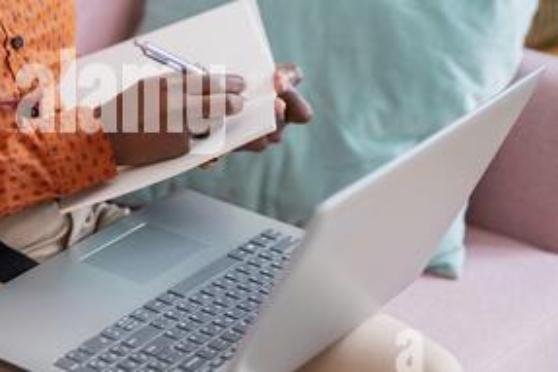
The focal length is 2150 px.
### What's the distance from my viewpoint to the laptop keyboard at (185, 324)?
Close to 176.5 cm.

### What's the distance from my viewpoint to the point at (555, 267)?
Close to 208.6 cm.

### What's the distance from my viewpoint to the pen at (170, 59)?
Close to 187.9 cm.

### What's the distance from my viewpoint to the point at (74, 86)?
Close to 193.1 cm.

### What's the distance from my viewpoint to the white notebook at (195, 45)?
Close to 195.3 cm.

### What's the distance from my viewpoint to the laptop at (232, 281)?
Close to 183.1 cm.

